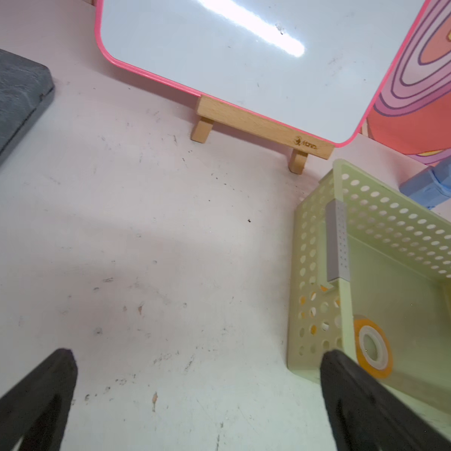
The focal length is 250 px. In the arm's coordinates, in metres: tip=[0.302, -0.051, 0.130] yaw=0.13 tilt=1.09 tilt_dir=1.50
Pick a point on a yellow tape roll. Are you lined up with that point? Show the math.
Yellow tape roll: at (373, 359)
Spot straight below the gripper: (142, 382)
Offset right in the image: about 0.243 m
Offset up in the image: about 0.024 m
Image right, in the arm's axes = (cos(yaw), sin(yaw)) = (cos(0.13), sin(0.13)) = (0.992, 0.130)
Image up, in the arm's axes = (-sin(yaw), cos(yaw)) = (-0.130, 0.992)
Move = offset right * image right + offset up * image up = 0.243 * (0.992, 0.130) + 0.024 * (-0.130, 0.992) = (0.238, 0.055) m
Goal = tip + move = (0.302, -0.051) + (0.238, 0.055) = (0.540, 0.004) m
Length of the move = sqrt(0.238^2 + 0.055^2) = 0.244 m
Lined up (within 0.02 m)? 0.244 >= 0.02, so no
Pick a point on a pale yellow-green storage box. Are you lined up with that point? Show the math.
Pale yellow-green storage box: at (433, 285)
Spot straight below the gripper: (142, 382)
Offset right in the image: about 0.413 m
Offset up in the image: about 0.121 m
Image right, in the arm's axes = (cos(yaw), sin(yaw)) = (cos(0.13), sin(0.13)) = (0.992, 0.130)
Image up, in the arm's axes = (-sin(yaw), cos(yaw)) = (-0.130, 0.992)
Move = offset right * image right + offset up * image up = 0.413 * (0.992, 0.130) + 0.121 * (-0.130, 0.992) = (0.394, 0.174) m
Goal = tip + move = (0.302, -0.051) + (0.394, 0.174) = (0.696, 0.123) m
Length of the move = sqrt(0.394^2 + 0.174^2) = 0.431 m
Lined up (within 0.02 m)? 0.431 >= 0.02, so no
